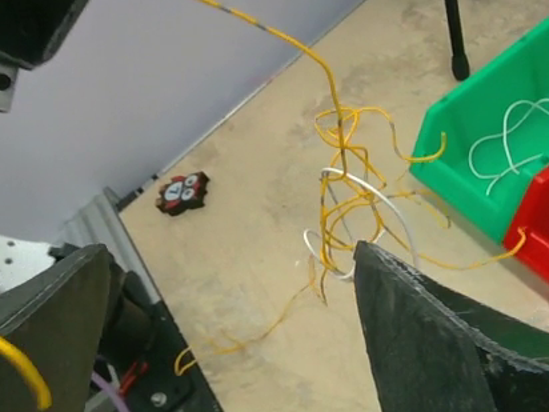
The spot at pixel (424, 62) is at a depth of 64.1 cm.
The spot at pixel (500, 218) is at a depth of 42.8 cm.
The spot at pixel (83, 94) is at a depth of 69.7 cm.
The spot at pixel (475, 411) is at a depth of 7.8 cm.
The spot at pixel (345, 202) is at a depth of 56.5 cm.
